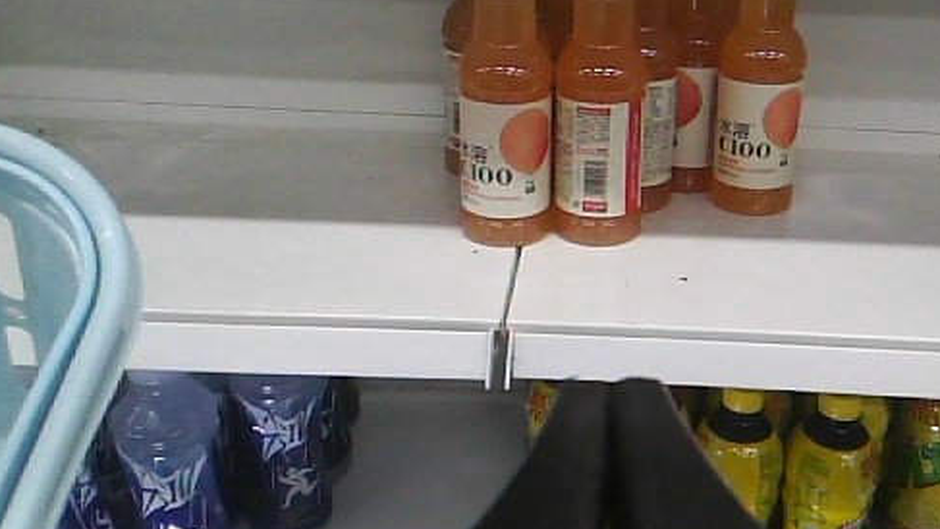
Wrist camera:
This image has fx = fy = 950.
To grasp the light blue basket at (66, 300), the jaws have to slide left.
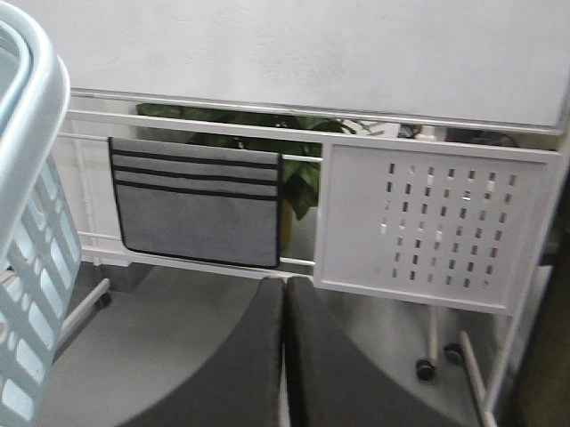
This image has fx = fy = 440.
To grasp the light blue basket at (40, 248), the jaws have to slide left.
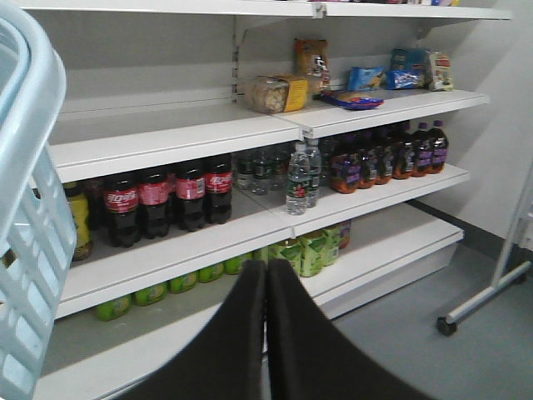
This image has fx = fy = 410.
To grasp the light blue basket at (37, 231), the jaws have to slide left.
